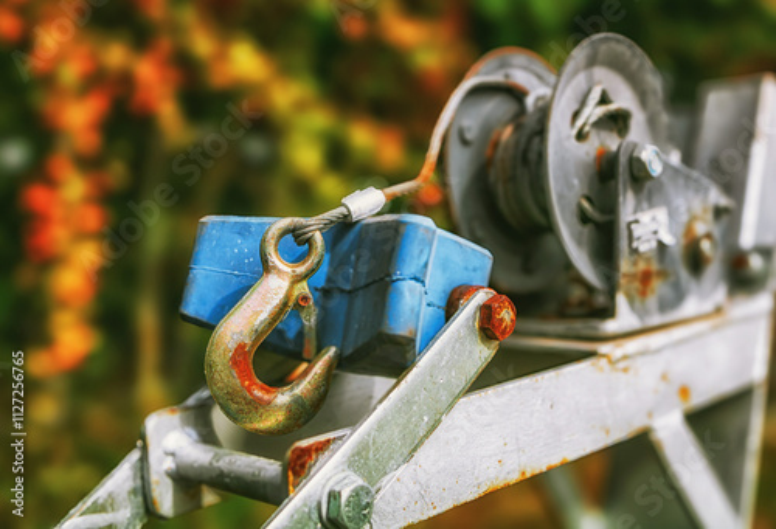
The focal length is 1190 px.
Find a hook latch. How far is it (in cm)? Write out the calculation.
Location: (253, 332)
Endpoints: (256, 432), (287, 219)
Size in the image = √((287 − 256)² + (432 − 219)²) = 215 px
Actual size ≈ 9.8 cm
Distance = focal length × actual size ÷ size in the image = 1190 × 9.8 ÷ 215 = 54.2 cm
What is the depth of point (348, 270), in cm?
57.3
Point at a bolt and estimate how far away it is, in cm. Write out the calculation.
Location: (348, 503)
Endpoints: (342, 528), (354, 475)
Size in the image = √((354 − 342)² + (528 − 475)²) = 54 px
Actual size ≈ 2.3 cm
Distance = focal length × actual size ÷ size in the image = 1190 × 2.3 ÷ 54 = 50.7 cm
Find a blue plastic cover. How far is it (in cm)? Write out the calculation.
Location: (348, 283)
Endpoints: (190, 276), (485, 283)
Size in the image = √((485 − 190)² + (283 − 276)²) = 295 px
Actual size ≈ 14.1 cm
Distance = focal length × actual size ÷ size in the image = 1190 × 14.1 ÷ 295 = 56.9 cm
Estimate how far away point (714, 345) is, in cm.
77.7
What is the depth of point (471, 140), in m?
0.723
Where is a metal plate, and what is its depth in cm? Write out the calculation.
Location: (581, 155)
Endpoints: (581, 273), (615, 34)
Size in the image = √((615 − 581)² + (273 − 34)²) = 241 px
Actual size ≈ 14.0 cm
Distance = focal length × actual size ÷ size in the image = 1190 × 14.0 ÷ 241 = 69.1 cm
